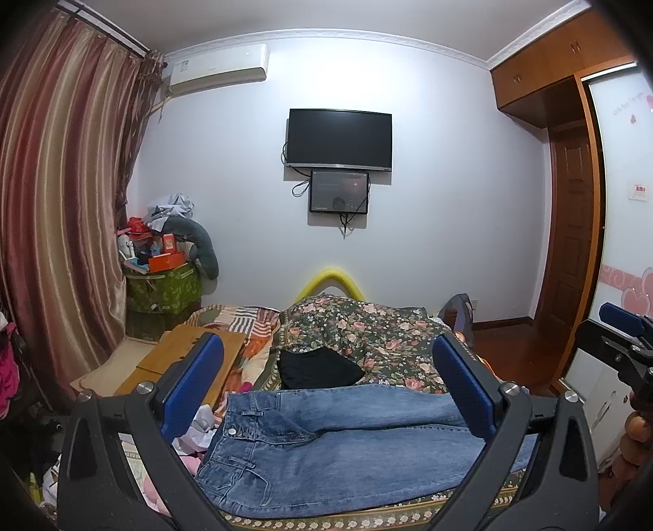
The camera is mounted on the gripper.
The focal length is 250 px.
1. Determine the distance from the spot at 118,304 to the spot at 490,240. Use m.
2.90 m
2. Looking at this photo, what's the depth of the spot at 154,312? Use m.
1.43 m
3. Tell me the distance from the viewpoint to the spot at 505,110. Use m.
1.52 m
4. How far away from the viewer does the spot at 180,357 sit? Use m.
0.76 m
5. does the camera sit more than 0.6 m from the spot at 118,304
yes
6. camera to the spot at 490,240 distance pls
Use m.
1.83 m
